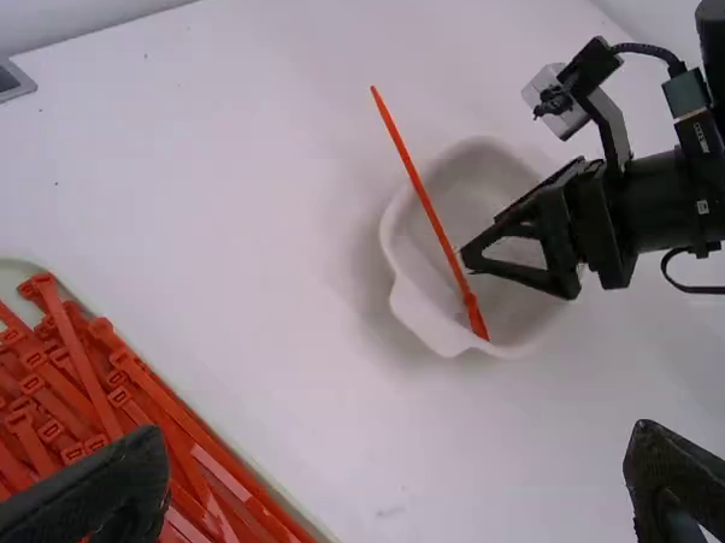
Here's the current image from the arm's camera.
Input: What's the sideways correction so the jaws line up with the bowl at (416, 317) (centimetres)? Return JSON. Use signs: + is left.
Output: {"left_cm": -1.2}
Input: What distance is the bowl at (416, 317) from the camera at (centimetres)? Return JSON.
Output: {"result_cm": 29.4}
